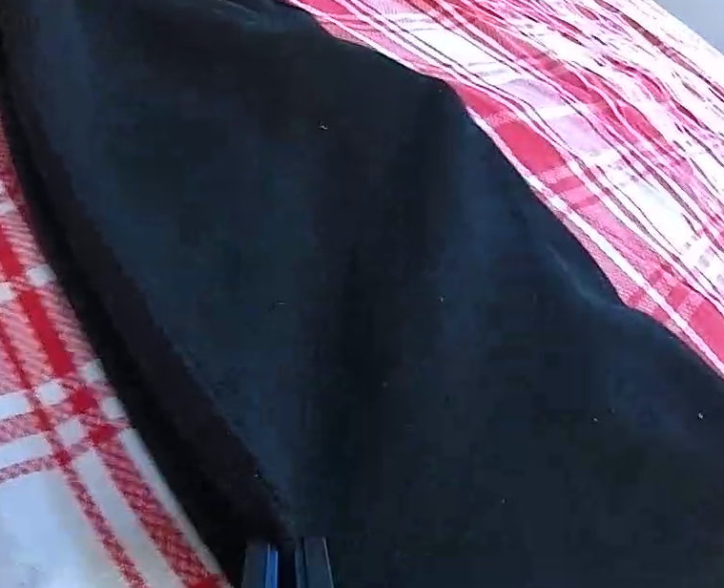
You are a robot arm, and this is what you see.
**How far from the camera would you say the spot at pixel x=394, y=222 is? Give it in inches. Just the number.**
7.3

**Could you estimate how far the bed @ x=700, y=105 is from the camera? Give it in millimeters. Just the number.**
537

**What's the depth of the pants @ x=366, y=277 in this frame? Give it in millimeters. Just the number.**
170

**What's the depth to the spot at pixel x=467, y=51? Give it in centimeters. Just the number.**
35.6

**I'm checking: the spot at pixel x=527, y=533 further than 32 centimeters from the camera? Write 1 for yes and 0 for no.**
0

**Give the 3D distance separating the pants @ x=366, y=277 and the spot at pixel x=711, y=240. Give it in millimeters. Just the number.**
247

